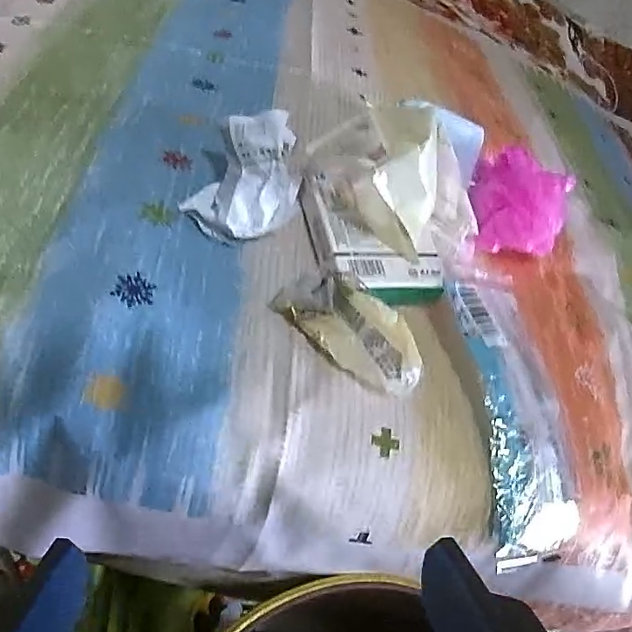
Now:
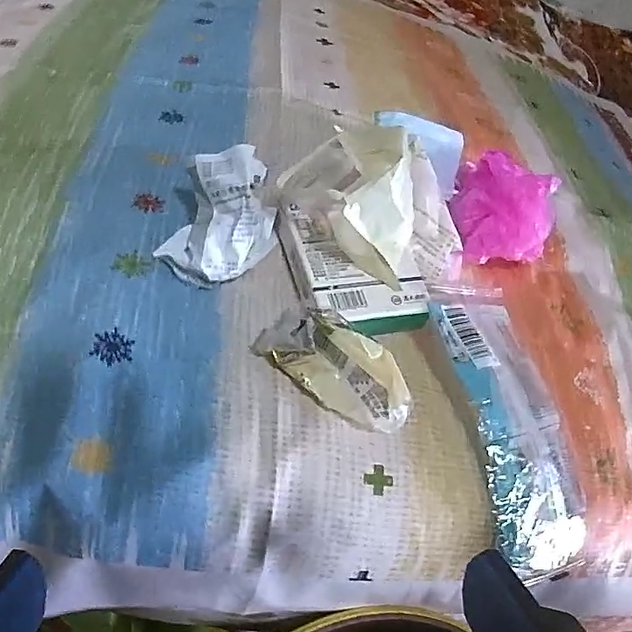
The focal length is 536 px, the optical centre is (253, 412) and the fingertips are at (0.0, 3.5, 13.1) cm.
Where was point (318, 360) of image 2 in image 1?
[335, 321]
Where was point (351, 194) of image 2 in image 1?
[380, 165]
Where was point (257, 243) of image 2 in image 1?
[282, 207]
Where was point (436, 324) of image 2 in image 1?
[449, 300]
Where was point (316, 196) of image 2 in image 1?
[345, 164]
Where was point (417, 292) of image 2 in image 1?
[434, 268]
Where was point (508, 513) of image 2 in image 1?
[508, 488]
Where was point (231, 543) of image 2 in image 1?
[237, 492]
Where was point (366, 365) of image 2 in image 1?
[382, 328]
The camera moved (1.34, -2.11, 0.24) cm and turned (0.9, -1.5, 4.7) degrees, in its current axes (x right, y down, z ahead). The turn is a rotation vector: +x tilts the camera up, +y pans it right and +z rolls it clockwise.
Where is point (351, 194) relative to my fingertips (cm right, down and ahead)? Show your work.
In image 1: (380, 165)
Lens distortion: too large to triangulate
Depth by eye ≈ 25.4 cm
Right of the camera ≈ 5.0 cm
Down from the camera ≈ -11.1 cm
Offset = (right, down, depth) - fingertips = (5.0, -11.1, 25.4) - (0.0, 3.5, 13.1) = (5.0, -14.6, 12.3) cm
Between the fingers? no
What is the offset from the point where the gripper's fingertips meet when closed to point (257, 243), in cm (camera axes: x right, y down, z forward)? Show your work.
In image 1: (282, 207)
Lens distortion: too large to triangulate
Depth by eye ≈ 32.0 cm
Right of the camera ≈ 0.3 cm
Down from the camera ≈ -10.5 cm
Offset = (right, down, depth) - fingertips = (0.3, -10.5, 32.0) - (0.0, 3.5, 13.1) = (0.3, -14.0, 18.9) cm
Between the fingers? no
